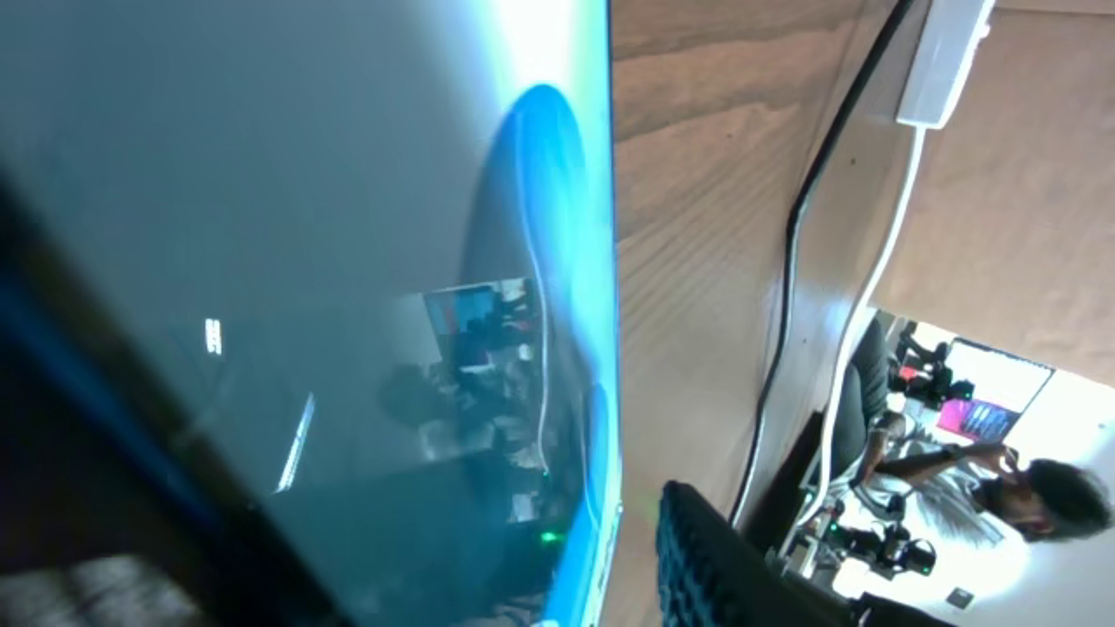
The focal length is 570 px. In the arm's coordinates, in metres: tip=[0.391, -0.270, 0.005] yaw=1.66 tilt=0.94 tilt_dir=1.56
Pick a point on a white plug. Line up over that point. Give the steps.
White plug: pixel (953, 32)
Where the gripper would land: (514, 489)
Gap right in the image ≈ 0.341 m
Gap up in the image ≈ 0.057 m
Image right, in the arm's axes = (cos(yaw), sin(yaw)) = (cos(1.66), sin(1.66)) = (-0.089, 0.996)
Image up, in the arm's axes = (-sin(yaw), cos(yaw)) = (-0.996, -0.089)
Move = gap right × image right + gap up × image up = 0.341 × (-0.089, 0.996) + 0.057 × (-0.996, -0.089) = (-0.087, 0.335) m
Goal = tip + move = (0.391, -0.270) + (-0.087, 0.335) = (0.304, 0.065) m
Distance to move = √((-0.087)² + 0.335²) = 0.346 m
Lined up before the move (within 0.02 m)? 0.346 ≥ 0.02, so no
